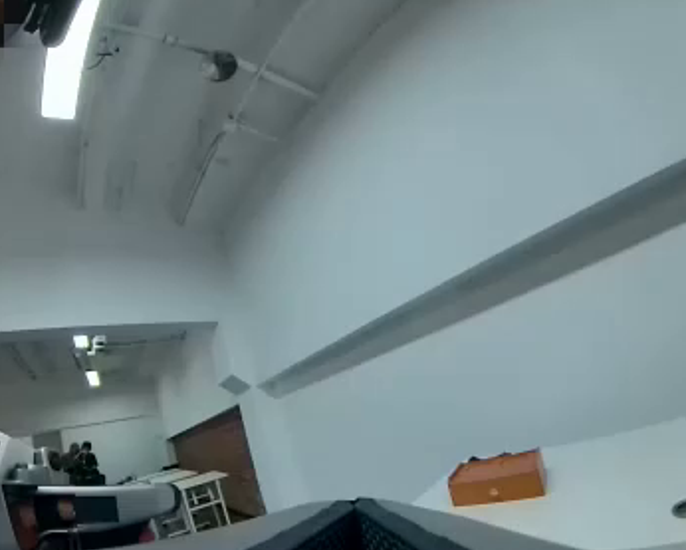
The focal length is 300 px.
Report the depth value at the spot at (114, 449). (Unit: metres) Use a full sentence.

The camera sees the spot at (114, 449) at a depth of 4.57 m.

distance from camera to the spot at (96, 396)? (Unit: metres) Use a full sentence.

The camera is separated from the spot at (96, 396) by 4.92 m.

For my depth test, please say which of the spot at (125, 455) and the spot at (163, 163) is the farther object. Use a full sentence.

Out of the spot at (125, 455) and the spot at (163, 163), the one further from the camera is the spot at (125, 455).

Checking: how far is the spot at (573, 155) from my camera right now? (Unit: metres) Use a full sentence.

Measured from the camera, the spot at (573, 155) is 0.87 m away.

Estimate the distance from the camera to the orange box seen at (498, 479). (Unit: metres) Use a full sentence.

From the look of it, the orange box seen at (498, 479) is 0.55 m from the camera.

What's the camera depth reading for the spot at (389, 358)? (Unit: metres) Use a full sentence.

From the lens, the spot at (389, 358) is about 1.62 m away.

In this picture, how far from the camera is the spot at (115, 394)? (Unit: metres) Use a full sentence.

The distance between the lens and the spot at (115, 394) is 5.16 m.

